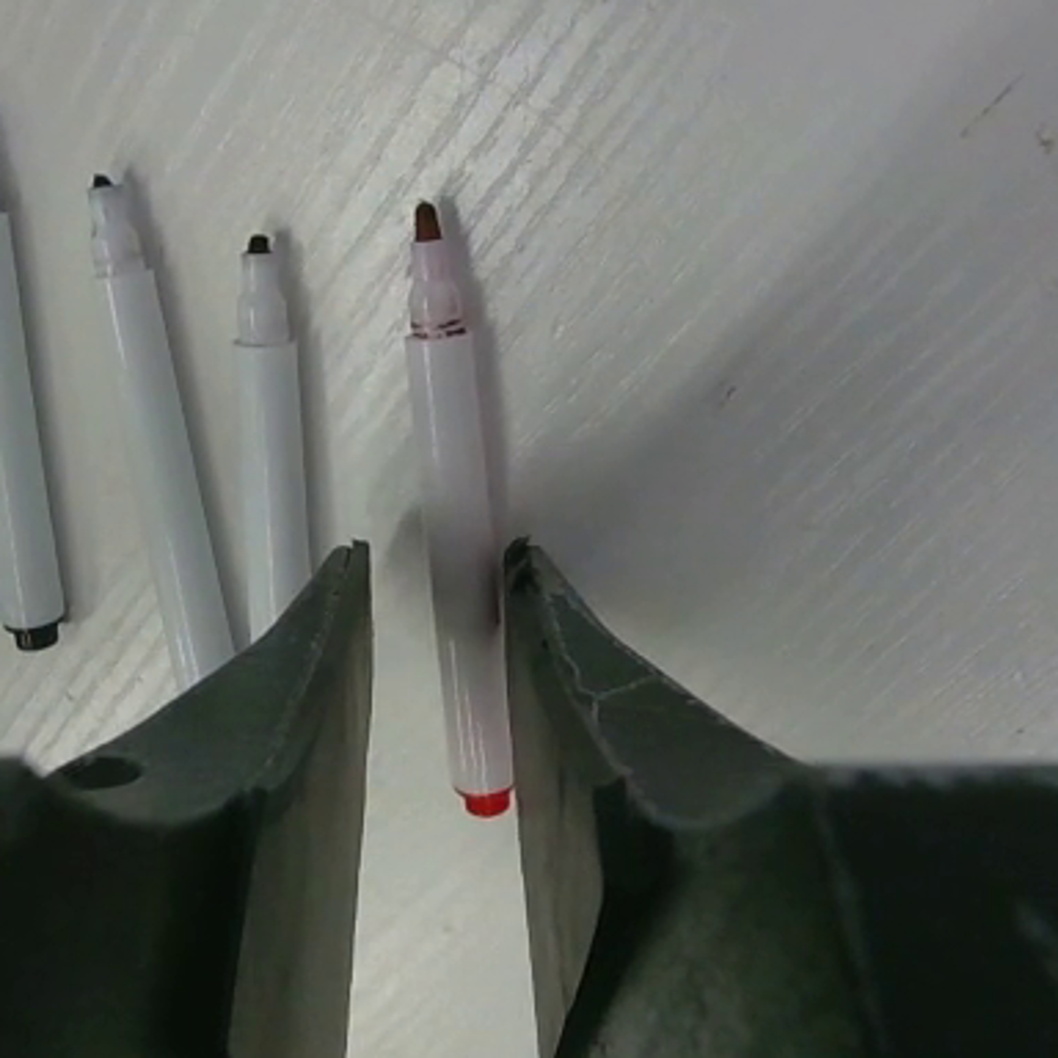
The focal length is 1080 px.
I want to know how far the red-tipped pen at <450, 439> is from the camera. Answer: It's 14.7cm away.
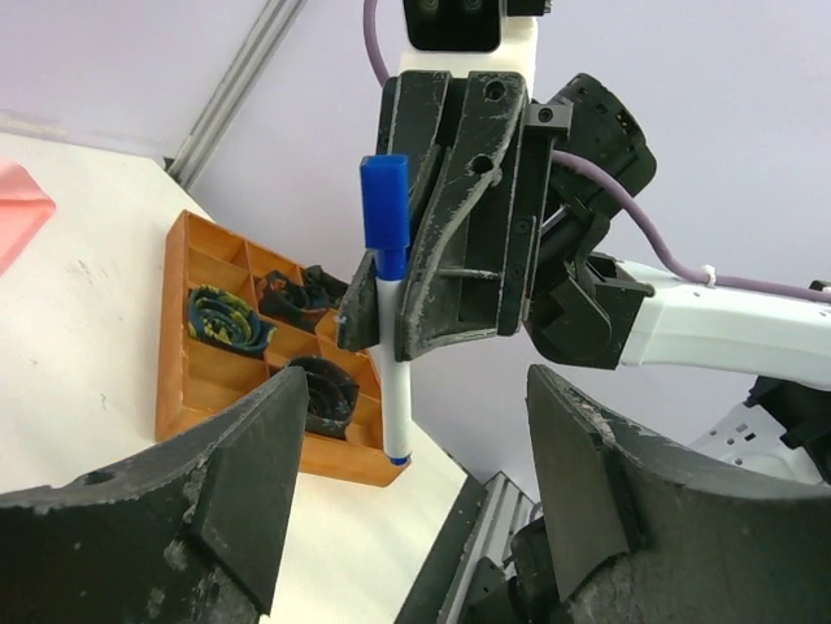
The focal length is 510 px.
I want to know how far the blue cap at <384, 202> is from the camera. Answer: It's 12.8cm away.
